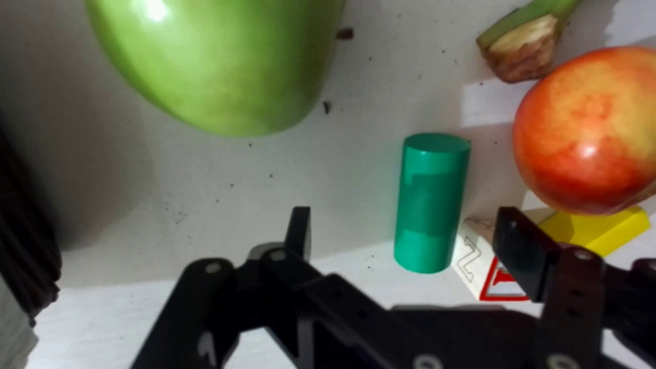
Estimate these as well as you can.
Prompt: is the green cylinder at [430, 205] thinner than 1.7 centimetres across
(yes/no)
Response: No

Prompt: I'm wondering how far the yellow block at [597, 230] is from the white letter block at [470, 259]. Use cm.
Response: 6 centimetres

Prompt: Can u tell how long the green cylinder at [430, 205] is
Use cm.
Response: 7 centimetres

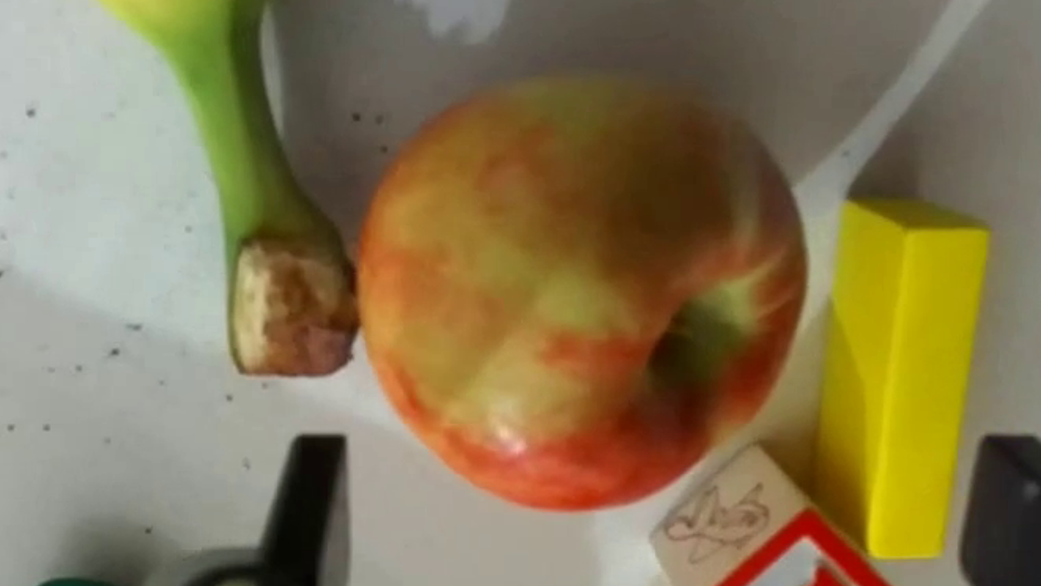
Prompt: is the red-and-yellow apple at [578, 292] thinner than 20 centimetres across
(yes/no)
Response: Yes

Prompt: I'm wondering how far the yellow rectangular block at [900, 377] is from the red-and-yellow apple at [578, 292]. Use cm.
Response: 8 centimetres

